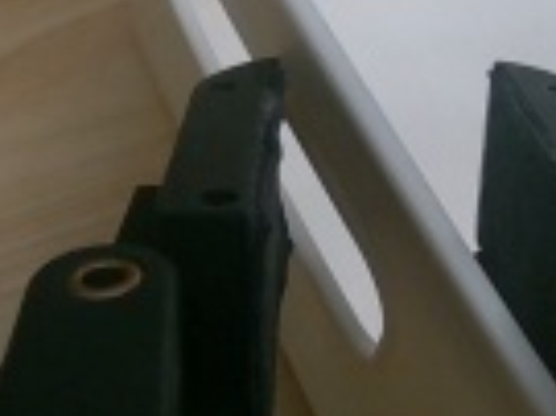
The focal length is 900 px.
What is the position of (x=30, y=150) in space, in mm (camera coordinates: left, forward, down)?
(51, 188, -12)

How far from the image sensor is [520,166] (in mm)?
89

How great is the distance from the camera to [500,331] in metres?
0.076

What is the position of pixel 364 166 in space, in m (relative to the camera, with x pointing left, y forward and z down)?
(-0.008, 0.088, -0.004)

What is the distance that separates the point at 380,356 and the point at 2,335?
9.1 centimetres

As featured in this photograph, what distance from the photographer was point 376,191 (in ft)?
0.285

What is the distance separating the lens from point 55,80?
7.78 inches

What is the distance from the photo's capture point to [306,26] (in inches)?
3.61

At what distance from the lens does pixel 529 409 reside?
0.245 ft

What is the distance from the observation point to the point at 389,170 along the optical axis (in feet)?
0.273

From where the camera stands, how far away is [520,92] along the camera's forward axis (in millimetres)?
92

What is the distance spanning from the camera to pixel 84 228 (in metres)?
0.180

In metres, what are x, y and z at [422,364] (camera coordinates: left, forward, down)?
(-0.015, 0.092, 0.016)
